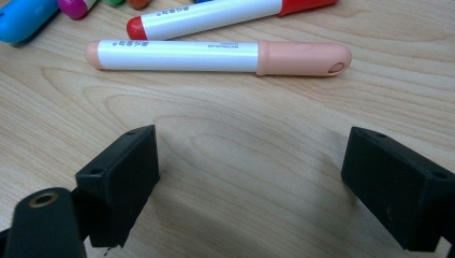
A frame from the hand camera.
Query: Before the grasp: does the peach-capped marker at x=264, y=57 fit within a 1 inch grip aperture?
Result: Yep.
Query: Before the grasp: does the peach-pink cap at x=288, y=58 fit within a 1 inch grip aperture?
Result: Yep.
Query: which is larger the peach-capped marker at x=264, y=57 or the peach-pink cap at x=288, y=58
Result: The peach-capped marker.
